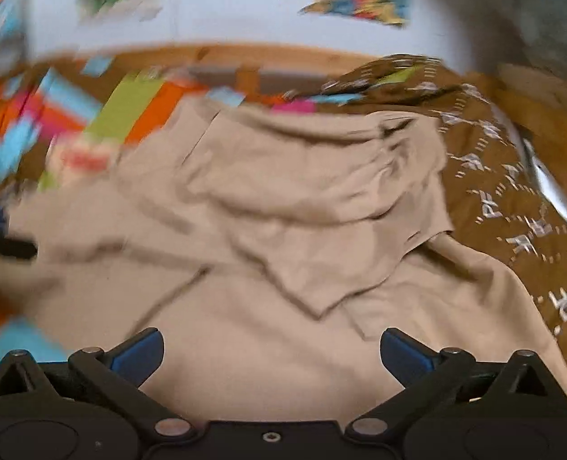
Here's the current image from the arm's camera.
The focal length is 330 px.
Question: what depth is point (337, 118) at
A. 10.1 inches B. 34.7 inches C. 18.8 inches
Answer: C. 18.8 inches

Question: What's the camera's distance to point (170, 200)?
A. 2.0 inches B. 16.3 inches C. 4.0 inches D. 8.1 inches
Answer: B. 16.3 inches

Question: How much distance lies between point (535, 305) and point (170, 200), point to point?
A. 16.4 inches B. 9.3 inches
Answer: A. 16.4 inches

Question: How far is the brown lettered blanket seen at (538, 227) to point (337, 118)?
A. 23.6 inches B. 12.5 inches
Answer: B. 12.5 inches

